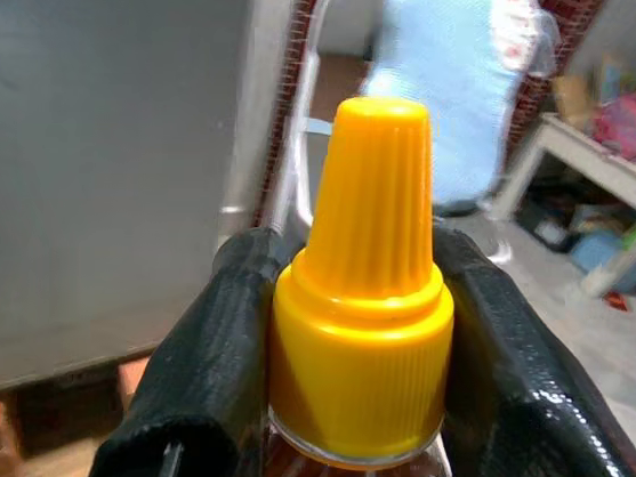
<question>Estimate the distance from the camera to the surface at column 394, row 170. Give it in metres. Roughly is fine. Just the number.</question>
<answer>0.06</answer>
<question>What distance separates the surface at column 55, row 18 from the camera, in metres? Roughly is fine. Just the number.</question>
<answer>0.36</answer>
<question>Depth to the surface at column 305, row 91, please. Give it in metres. Roughly is fine. Just the number.</question>
<answer>0.82</answer>
<question>In this picture, how far from the camera is the surface at column 130, row 124, in metres? Roughly is fine. Just the number.</question>
<answer>0.45</answer>
<question>In three-dimensional space, how far apart are the surface at column 130, row 124 and the surface at column 201, row 2, in metres? Roughly is fine. Just the number.</question>
<answer>0.14</answer>
<question>Which object lies further away from the lens, the surface at column 266, row 158 or the surface at column 43, row 202?</question>
<answer>surface at column 266, row 158</answer>
